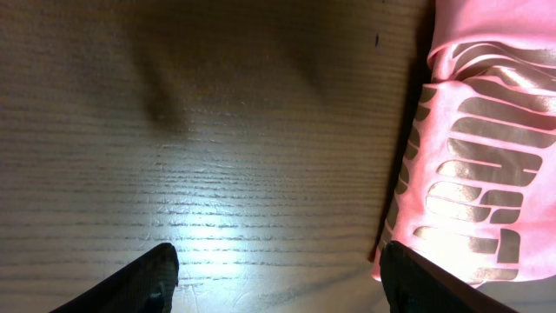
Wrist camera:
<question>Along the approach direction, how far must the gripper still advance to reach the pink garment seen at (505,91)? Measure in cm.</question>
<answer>9.7 cm.</answer>
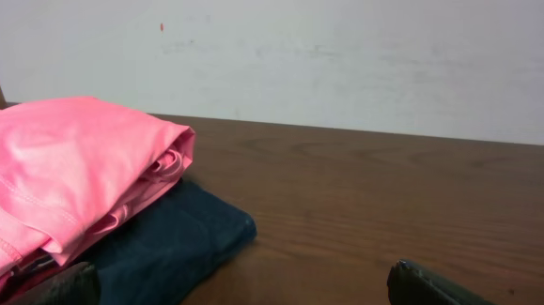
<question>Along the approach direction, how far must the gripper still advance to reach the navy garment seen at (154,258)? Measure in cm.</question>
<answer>10.9 cm.</answer>
